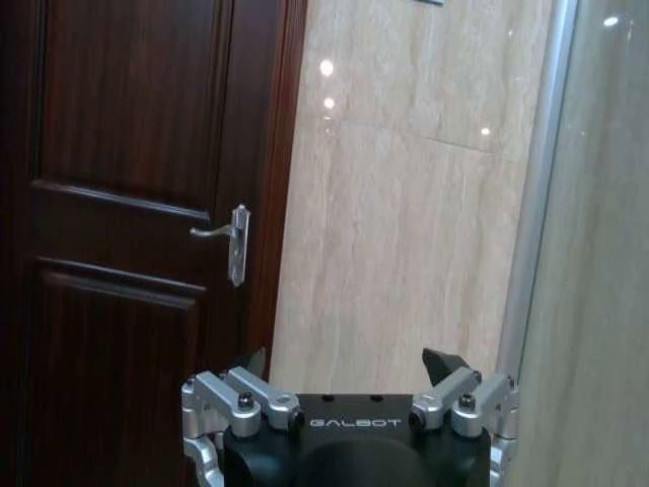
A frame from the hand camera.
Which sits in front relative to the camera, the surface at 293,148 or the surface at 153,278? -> surface at 293,148
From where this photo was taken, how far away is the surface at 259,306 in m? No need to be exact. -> 0.71
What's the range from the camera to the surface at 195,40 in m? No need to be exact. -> 0.79
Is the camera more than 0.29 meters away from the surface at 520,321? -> Yes.
